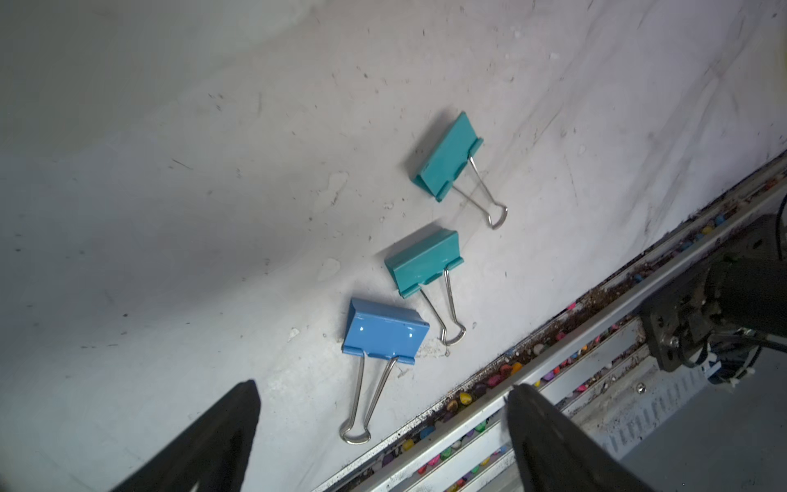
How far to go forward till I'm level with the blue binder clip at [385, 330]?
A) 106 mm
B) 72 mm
B
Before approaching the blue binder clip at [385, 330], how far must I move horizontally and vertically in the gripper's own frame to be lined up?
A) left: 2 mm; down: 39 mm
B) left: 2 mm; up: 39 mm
A
